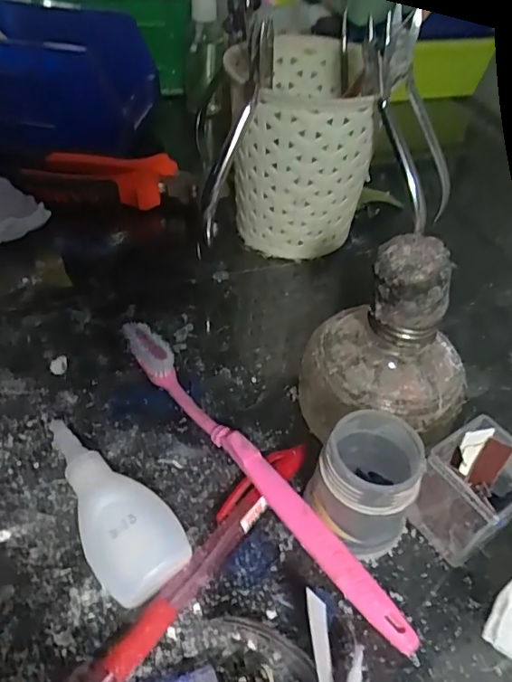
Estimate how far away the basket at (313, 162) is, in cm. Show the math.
Edges: (338, 38), (267, 256)
Real size across the view ≈ 15.2 cm
Size in the image = sqrt((338 - 267)^2 + (256 - 38)^2) = 229 px
Focal length ≈ 550 px
Distance from the camera = focal length * real size / size in the image = 550 * 15.2 / 229 = 36.5 cm
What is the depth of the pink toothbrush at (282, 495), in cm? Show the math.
Edges: (125, 324), (414, 651)
Real size across the view ≈ 19.7 cm
Size in the image = sqrt((414 - 125)^2 + (651 - 324)^2) = 436 px
Distance from the camera = focal length * real size / size in the image = 550 * 19.7 / 436 = 24.9 cm
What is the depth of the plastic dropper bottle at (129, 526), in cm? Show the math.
Edges: (49, 422), (188, 561)
Real size across the view ≈ 8.2 cm
Size in the image = sqrt((188 - 49)^2 + (561 - 422)^2) = 197 px
Distance from the camera = focal length * real size / size in the image = 550 * 8.2 / 197 = 22.9 cm
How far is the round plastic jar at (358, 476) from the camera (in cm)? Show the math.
Edges: (402, 419), (349, 550)
Real size across the view ≈ 5.9 cm
Size in the image = sqrt((402 - 349)^2 + (550 - 419)^2) = 141 px
Distance from the camera = focal length * real size / size in the image = 550 * 5.9 / 141 = 23.0 cm
